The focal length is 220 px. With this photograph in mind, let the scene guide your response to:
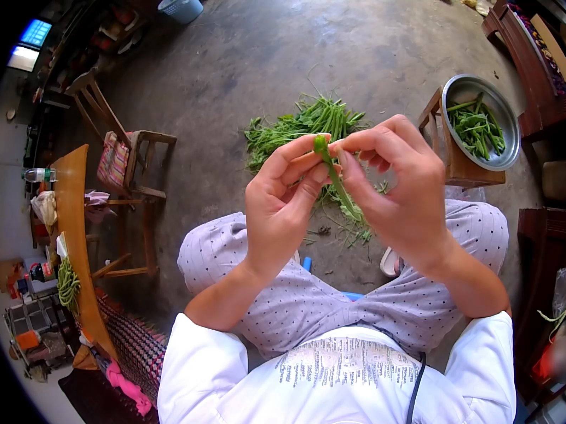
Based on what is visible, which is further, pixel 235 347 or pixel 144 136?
pixel 144 136

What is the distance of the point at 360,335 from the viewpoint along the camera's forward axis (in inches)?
14.00

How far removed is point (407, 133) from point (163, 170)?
3.868 ft

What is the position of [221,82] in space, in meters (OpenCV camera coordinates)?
(-0.323, -0.641, 0.921)

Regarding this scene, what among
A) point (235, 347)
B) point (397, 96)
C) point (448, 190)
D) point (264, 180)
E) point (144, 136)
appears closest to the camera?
point (264, 180)

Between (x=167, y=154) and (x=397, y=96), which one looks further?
(x=167, y=154)

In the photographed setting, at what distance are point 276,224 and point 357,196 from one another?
0.07m

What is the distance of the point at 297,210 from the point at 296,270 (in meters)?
0.33

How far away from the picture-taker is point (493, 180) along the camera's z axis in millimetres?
381

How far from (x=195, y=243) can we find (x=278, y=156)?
230mm

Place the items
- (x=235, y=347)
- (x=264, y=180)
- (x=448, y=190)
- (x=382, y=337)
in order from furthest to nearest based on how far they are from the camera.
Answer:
(x=448, y=190) > (x=382, y=337) > (x=235, y=347) > (x=264, y=180)

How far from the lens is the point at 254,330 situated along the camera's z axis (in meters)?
0.37

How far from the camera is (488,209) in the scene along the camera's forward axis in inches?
8.77

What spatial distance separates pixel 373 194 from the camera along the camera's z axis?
0.500ft

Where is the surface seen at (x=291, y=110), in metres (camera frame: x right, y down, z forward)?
(0.027, -0.409, 0.816)

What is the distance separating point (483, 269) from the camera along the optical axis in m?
0.17

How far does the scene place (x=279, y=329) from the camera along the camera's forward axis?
383 millimetres

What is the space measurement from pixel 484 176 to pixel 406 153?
0.51 meters

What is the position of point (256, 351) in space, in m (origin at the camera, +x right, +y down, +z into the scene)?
(-0.071, 0.326, 0.433)

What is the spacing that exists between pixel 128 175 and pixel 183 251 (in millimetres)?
679

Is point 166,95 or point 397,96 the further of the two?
point 166,95

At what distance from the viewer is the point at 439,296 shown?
0.28 metres

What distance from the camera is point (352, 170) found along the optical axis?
159 mm
